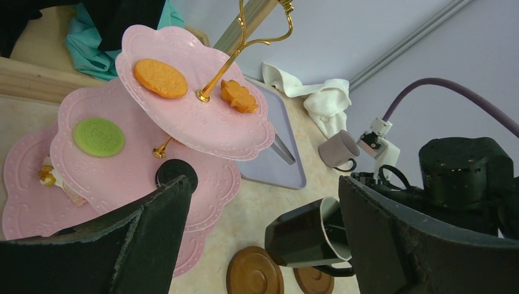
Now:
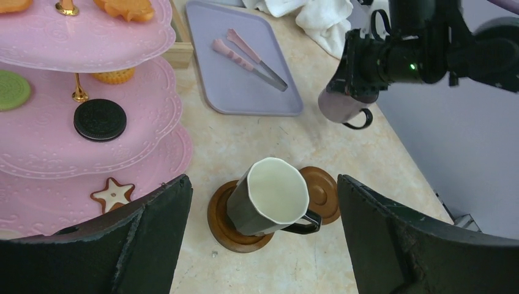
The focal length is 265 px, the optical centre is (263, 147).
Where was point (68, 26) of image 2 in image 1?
[204, 111]
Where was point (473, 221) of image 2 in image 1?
out of view
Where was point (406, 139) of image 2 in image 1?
hidden
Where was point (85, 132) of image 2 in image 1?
hidden
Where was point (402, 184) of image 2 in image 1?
hidden
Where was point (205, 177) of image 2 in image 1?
[224, 238]
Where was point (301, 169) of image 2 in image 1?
hidden
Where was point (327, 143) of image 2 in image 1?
hidden
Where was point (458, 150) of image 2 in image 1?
hidden
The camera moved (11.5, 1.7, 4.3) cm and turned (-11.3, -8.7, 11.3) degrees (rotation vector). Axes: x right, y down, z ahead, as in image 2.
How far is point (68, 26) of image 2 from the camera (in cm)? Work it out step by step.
Same point in image 1: (204, 111)
Lens distortion: small
With the camera's turn undone = (204, 111) rotated by (11.3, 8.7, -11.3) degrees = (232, 66)
Disparity in x = 232 - 68 = 164 px
Pixels from centre = 232 - 263 = -31 px
Depth = (focal length * move right - pixels from centre * move ahead) / disparity = (265 * 11.5 - (-31) * 4.3) / 164 = (3047.5 - (-133.3)) / 164 = 3180.8 / 164 = 19.4 cm
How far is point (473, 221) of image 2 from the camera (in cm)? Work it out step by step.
Same point in image 1: out of view, so can't triangulate
Estimated depth: about 67.9 cm
